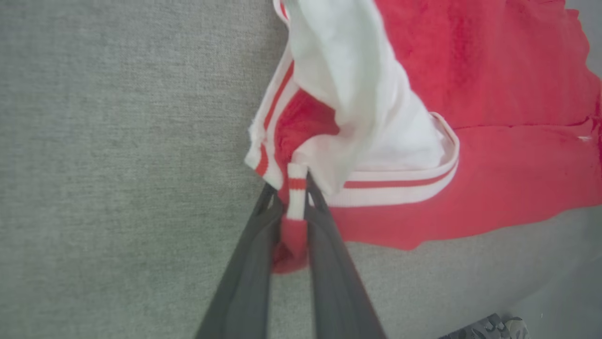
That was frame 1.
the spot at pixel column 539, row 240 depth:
22.1cm
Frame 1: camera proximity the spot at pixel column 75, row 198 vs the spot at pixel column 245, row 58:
the spot at pixel column 75, row 198
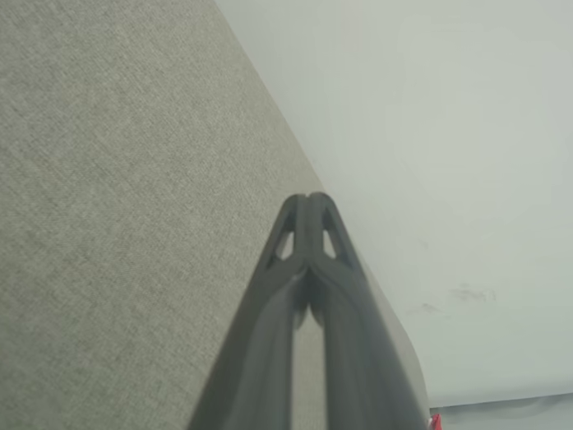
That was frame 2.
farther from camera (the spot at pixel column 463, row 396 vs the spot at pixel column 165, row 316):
the spot at pixel column 463, row 396
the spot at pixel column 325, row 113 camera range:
64.5cm
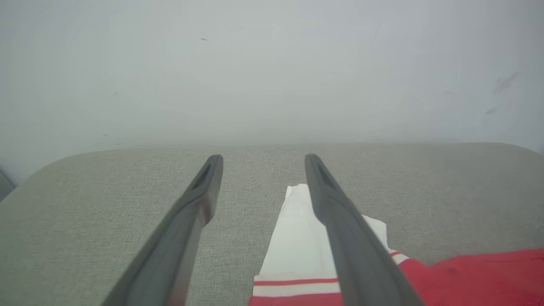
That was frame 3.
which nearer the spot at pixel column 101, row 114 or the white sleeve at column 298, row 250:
the white sleeve at column 298, row 250
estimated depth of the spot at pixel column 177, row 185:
31.5cm
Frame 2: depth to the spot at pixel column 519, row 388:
109.9cm
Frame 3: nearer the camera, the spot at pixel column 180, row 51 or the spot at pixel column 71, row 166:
the spot at pixel column 71, row 166
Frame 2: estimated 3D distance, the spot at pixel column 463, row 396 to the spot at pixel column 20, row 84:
131.2cm
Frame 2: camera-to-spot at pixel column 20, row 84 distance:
17.9cm
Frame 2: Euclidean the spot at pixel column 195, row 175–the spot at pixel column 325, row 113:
41.9cm
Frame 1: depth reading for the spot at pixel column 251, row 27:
13.6cm
